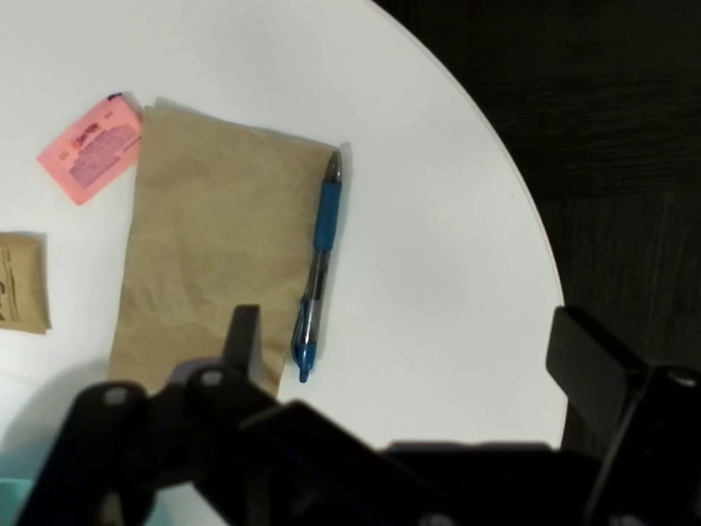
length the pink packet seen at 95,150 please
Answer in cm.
6.1 cm.

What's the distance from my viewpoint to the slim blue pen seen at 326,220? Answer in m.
0.286 m.

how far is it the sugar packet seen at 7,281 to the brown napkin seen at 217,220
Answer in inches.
5.0 in.

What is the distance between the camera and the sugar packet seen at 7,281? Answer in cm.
30.6 cm.

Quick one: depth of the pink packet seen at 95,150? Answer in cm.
28.6 cm.

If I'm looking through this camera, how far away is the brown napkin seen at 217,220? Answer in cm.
29.4 cm.

